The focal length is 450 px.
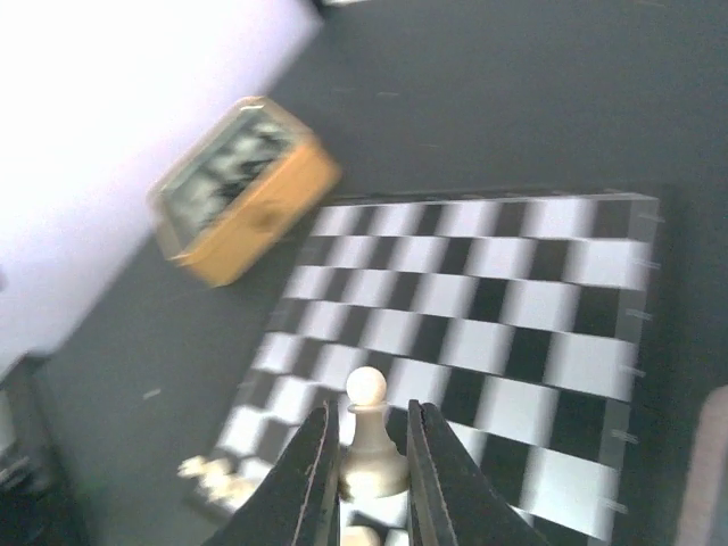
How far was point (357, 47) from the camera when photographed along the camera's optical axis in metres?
0.603

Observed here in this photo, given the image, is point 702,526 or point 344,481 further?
point 702,526

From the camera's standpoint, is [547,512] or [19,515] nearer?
[547,512]

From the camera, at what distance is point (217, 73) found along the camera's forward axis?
0.702 m

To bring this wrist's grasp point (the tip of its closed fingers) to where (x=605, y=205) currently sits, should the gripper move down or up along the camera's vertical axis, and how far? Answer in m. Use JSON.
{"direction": "up", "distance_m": 0.077}

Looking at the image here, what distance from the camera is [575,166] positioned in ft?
1.053

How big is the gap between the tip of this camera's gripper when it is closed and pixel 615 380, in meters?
0.182

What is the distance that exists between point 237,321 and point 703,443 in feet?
1.175

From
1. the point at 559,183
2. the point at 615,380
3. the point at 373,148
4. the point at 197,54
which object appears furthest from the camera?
the point at 197,54

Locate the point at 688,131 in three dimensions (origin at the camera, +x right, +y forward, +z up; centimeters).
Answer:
(21.7, 29.0, 9.4)

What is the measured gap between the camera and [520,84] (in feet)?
1.304

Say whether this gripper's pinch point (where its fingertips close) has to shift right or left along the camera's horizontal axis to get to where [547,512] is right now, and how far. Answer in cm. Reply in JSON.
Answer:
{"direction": "right", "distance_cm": 8.7}

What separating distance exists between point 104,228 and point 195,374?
372mm

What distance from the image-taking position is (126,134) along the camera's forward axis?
64.6 centimetres

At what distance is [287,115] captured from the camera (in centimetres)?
60.2

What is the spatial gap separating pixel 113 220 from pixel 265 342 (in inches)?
17.37

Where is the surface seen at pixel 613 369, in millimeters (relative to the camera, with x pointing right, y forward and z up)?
(131, 227, -49)

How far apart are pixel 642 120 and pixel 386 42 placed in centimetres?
35.8

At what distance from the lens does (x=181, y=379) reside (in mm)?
427

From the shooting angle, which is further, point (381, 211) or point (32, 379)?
point (32, 379)

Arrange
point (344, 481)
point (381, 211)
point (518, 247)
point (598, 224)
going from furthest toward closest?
point (381, 211)
point (518, 247)
point (598, 224)
point (344, 481)

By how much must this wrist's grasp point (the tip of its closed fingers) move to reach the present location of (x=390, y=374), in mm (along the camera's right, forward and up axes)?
(18, 197, -33)

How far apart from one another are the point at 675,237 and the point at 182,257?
0.398 metres

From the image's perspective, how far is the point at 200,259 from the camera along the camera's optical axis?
1.445 feet

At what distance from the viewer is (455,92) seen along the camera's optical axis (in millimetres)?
440

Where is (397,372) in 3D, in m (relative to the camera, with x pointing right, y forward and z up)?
(0.025, 0.291, -0.064)

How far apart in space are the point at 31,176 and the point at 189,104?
9.54 inches
